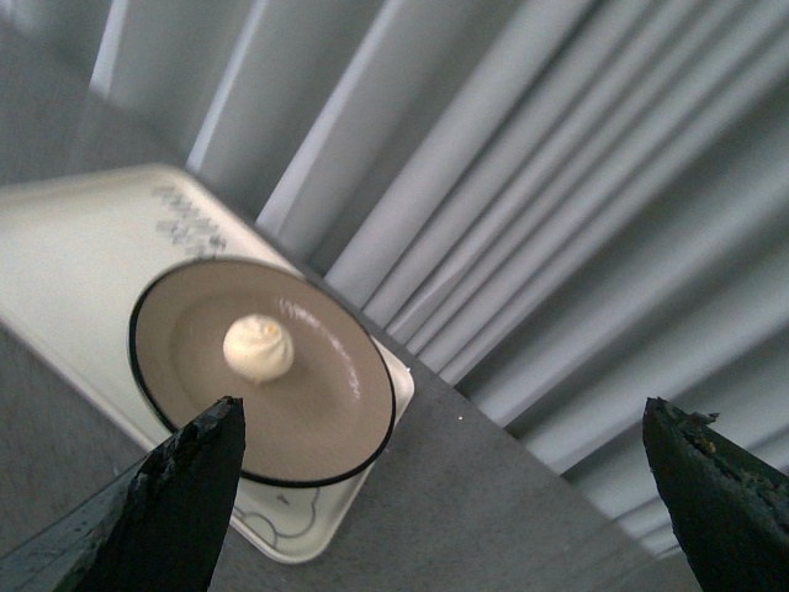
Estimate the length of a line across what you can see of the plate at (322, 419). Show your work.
Real size ≈ 21.4 cm
Edge pixels: (142, 294), (382, 447)
Apparent size = √((382 − 142)² + (447 − 294)²) = 285 px
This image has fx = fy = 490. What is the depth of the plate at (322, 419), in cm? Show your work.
Distance = focal length × real size / apparent size = 490 × 21.4 / 285 = 36.8 cm
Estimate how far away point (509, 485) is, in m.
0.546
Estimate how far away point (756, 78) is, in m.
0.396
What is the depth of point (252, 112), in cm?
55.1
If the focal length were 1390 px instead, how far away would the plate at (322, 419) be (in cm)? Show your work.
Distance = focal length × real size / apparent size = 1390 × 21.4 / 285 = 104.4 cm
